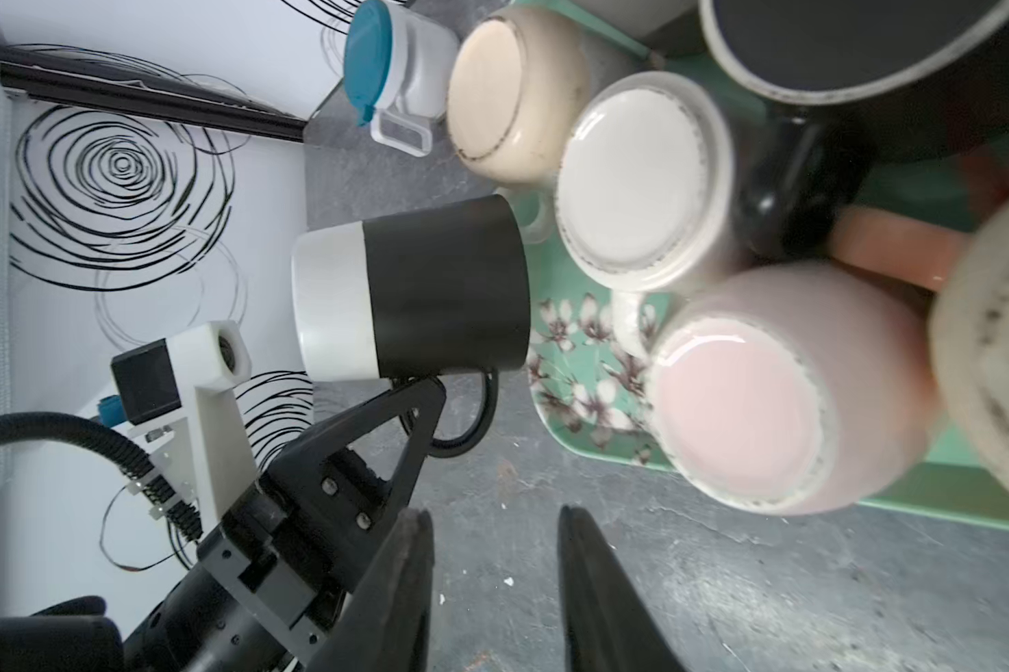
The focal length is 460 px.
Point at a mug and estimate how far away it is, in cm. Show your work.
Location: (656, 150)
Edges: (578, 266), (733, 125)
Size in the image = sqrt((733 - 578)^2 + (266 - 125)^2) = 210 px
Physical size: about 7.7 cm
Depth = focal length * physical size / size in the image = 460 * 7.7 / 210 = 16.9 cm
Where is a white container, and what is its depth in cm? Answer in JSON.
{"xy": [401, 53], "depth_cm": 37.4}
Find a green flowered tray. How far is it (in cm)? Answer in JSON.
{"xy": [930, 198], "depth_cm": 17.3}
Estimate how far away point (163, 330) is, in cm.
68.7
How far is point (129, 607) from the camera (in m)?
0.629
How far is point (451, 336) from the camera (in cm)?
21.1
